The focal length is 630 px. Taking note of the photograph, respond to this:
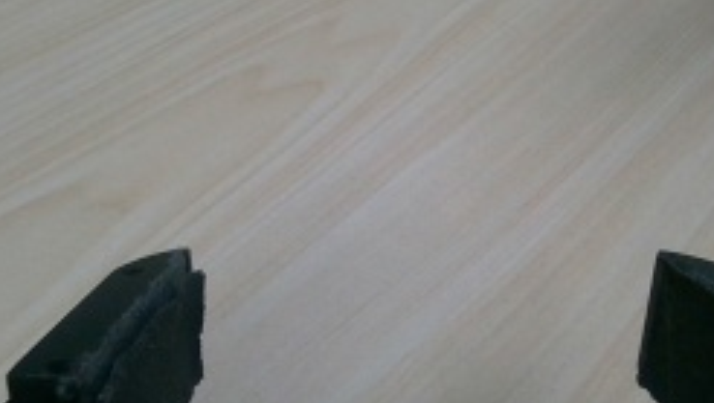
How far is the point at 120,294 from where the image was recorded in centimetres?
8.1

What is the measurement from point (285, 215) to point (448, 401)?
7.4cm

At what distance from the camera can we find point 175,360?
8.8 centimetres

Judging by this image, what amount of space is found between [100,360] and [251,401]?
9.5 cm

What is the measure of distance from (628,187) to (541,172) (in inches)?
1.13

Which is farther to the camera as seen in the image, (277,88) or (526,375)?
(277,88)

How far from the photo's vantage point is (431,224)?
19.3 centimetres

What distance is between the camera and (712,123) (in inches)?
8.89

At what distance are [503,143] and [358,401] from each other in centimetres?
10.4

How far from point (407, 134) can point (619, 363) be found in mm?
99

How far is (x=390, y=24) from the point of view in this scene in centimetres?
25.3

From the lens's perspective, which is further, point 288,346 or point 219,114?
point 219,114

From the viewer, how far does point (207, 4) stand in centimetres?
25.6

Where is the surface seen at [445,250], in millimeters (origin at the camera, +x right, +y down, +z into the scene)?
(26, 15, 187)

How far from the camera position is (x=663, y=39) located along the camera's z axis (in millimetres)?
255

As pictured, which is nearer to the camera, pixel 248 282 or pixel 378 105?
pixel 248 282

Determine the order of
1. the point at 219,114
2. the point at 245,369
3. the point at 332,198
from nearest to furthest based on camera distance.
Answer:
the point at 245,369
the point at 332,198
the point at 219,114

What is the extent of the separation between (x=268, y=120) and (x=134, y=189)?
0.05m

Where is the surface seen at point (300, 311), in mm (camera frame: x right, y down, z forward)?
(-16, 31, 173)

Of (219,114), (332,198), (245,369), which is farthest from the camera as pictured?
(219,114)

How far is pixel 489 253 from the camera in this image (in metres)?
0.19

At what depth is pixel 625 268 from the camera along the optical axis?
18.6 cm

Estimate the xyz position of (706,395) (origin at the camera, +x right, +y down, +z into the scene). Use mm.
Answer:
(47, 26, 82)
